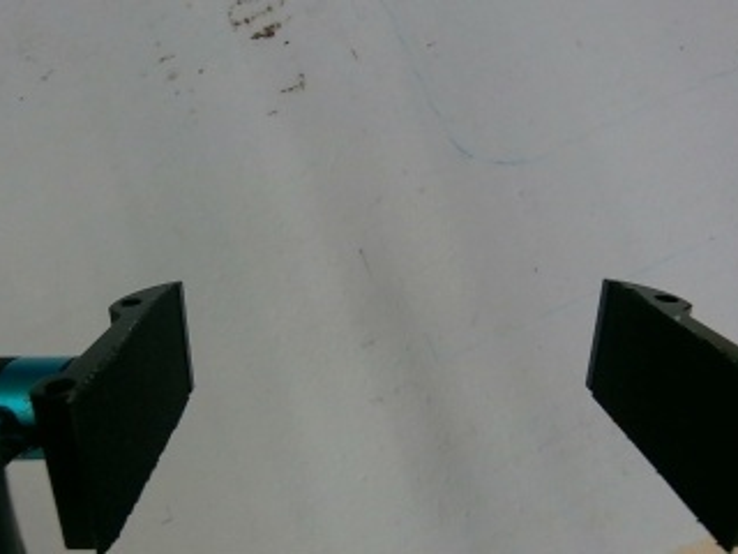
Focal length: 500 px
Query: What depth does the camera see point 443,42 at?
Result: 258 mm.
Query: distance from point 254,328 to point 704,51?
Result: 263 mm.
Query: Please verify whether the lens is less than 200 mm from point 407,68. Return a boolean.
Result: False
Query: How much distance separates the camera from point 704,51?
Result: 260 mm.
